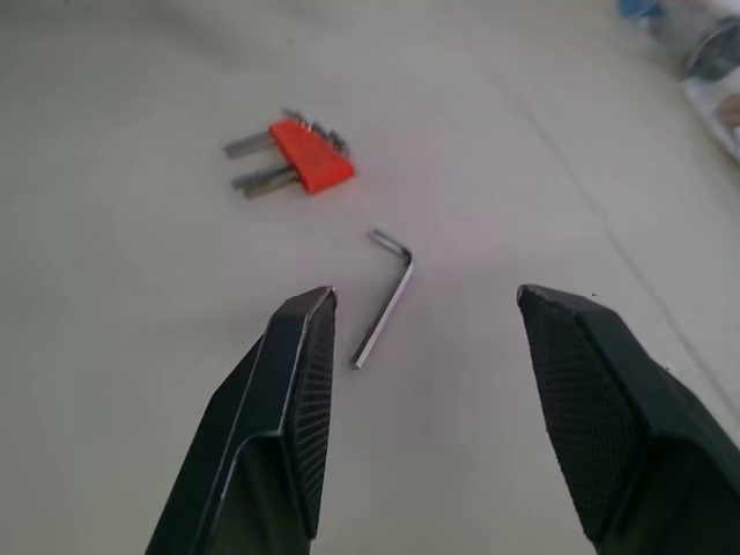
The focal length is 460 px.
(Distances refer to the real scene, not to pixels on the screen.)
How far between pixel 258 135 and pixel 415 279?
0.118 meters

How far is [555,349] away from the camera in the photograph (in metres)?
0.081

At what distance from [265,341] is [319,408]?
0.048 feet

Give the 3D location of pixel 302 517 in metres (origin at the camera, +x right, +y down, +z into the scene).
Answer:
(-0.009, 0.036, 0.068)

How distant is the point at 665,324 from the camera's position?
26.4cm

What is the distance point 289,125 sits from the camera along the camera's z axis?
0.253 m

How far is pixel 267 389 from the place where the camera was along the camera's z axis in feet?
0.211

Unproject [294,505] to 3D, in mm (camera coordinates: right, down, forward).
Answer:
(-10, 34, 66)

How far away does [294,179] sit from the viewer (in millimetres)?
240

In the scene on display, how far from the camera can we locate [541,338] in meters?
0.089

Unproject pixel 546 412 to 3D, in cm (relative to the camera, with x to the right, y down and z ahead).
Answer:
(3.6, 2.6, 8.9)

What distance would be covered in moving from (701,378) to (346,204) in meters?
0.216

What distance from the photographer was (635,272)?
0.922ft

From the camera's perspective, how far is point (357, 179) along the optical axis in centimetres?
25.4

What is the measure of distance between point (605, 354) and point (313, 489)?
0.159 feet

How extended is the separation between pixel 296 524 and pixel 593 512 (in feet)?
0.148

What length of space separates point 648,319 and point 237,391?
26.8 centimetres

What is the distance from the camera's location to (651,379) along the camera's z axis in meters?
0.062
